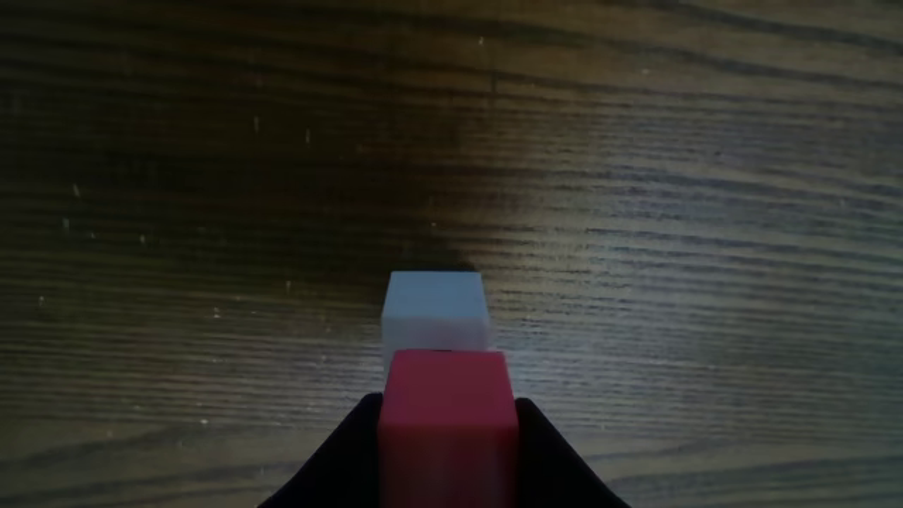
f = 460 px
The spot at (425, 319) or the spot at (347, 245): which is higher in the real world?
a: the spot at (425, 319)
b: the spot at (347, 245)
a: the spot at (425, 319)
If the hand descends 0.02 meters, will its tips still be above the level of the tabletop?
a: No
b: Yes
b: Yes
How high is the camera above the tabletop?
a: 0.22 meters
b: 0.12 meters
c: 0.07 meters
b: 0.12 meters
